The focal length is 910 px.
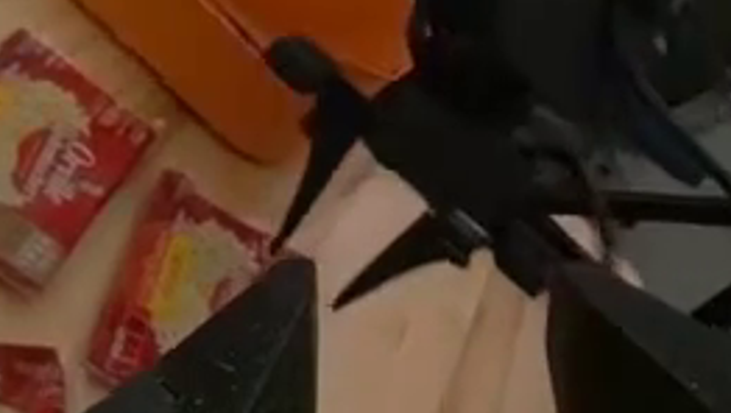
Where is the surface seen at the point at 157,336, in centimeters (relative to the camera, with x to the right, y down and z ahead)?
(-10.7, 6.6, 47.2)

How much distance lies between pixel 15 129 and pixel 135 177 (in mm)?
81

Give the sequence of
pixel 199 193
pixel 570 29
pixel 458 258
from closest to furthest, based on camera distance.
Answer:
pixel 570 29 < pixel 458 258 < pixel 199 193

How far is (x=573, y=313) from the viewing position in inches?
3.79

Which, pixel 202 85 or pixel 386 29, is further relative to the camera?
pixel 386 29

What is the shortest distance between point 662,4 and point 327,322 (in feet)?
0.99

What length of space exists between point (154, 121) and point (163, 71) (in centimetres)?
4.7

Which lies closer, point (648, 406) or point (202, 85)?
point (648, 406)

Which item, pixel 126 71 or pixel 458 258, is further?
pixel 126 71

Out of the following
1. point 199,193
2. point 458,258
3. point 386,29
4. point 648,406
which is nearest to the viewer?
point 648,406

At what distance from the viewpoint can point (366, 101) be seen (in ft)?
1.44

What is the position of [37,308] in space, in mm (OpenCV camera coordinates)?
(-157, 48, 436)

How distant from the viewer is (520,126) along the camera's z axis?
0.40 metres

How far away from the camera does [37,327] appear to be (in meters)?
0.43

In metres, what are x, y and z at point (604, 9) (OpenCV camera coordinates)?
(0.098, -0.081, 0.368)

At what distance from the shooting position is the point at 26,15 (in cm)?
56.6

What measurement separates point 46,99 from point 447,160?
0.800 feet

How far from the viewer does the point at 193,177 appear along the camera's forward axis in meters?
0.58

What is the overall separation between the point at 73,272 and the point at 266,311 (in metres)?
0.40

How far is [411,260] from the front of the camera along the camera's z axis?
0.47 m

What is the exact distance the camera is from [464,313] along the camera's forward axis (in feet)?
2.33

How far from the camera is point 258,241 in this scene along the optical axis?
0.58 metres

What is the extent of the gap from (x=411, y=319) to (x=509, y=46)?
0.32 metres
